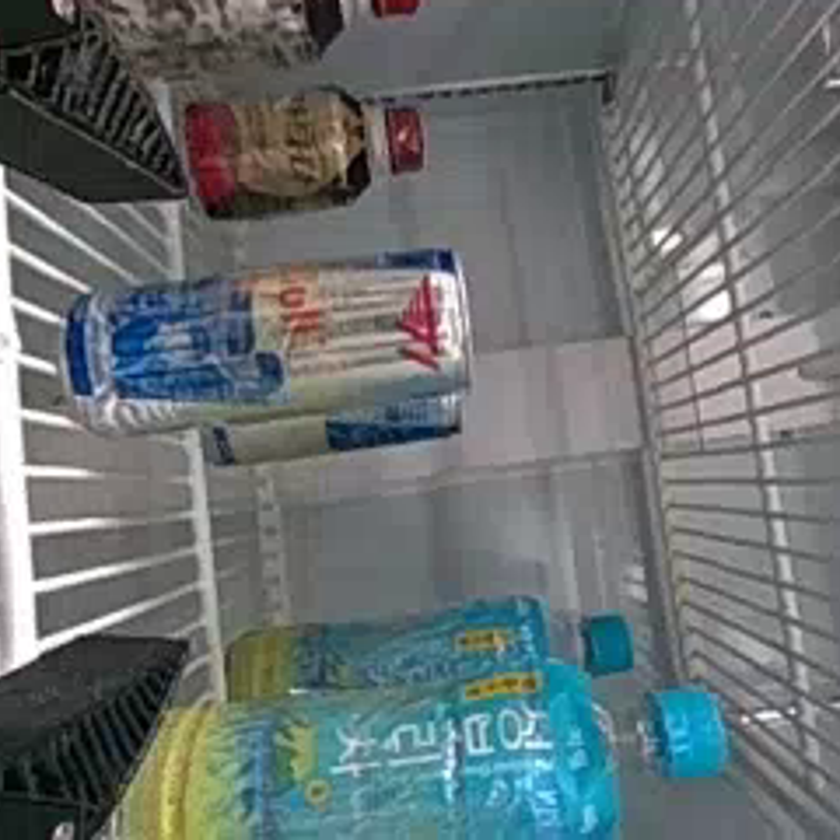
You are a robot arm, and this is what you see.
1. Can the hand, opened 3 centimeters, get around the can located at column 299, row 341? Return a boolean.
false
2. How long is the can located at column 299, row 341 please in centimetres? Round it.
Estimated 13 centimeters.
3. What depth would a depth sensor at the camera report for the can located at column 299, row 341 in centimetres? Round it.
Approximately 25 centimeters.
